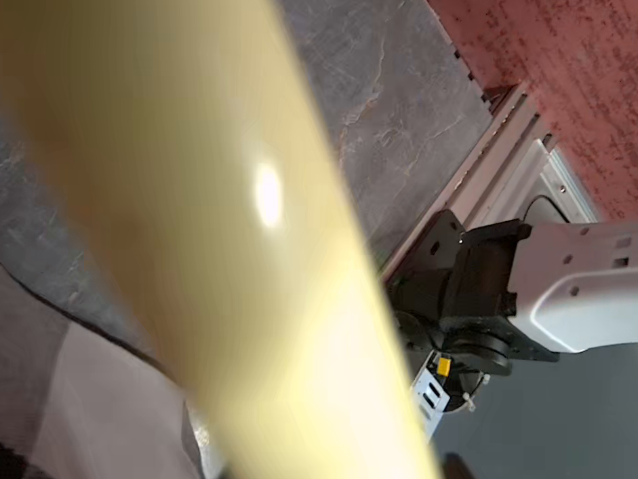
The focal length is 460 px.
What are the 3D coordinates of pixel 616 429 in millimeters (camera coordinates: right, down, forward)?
(366, 217, 549)

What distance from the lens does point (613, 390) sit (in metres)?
0.558

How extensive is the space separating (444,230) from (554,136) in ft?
0.803

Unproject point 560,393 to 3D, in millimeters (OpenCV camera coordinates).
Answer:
(273, 161, 506)

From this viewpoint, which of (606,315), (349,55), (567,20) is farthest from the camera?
(567,20)

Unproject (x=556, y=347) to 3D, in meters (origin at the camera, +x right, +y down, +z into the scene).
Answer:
(0.136, 0.057, 0.256)

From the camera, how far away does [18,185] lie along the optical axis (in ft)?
0.929

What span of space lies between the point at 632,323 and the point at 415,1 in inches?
15.39

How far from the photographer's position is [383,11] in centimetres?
45.4

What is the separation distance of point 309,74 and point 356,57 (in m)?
0.058

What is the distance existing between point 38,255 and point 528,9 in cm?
51.3

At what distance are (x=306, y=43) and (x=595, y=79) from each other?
33.3 centimetres

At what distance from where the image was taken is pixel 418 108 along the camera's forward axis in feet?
1.509

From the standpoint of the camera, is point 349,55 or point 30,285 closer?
point 30,285

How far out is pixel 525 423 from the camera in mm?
473

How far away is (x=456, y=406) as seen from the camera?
1.413 ft

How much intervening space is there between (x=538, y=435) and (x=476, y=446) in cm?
9.4

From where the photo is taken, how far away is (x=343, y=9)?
43.0cm

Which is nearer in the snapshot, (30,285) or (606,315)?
(606,315)

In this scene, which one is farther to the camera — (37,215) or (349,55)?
(349,55)

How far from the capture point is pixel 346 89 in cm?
41.9

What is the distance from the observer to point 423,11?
0.483 m

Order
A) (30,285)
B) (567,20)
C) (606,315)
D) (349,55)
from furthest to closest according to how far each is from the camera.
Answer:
(567,20), (349,55), (30,285), (606,315)
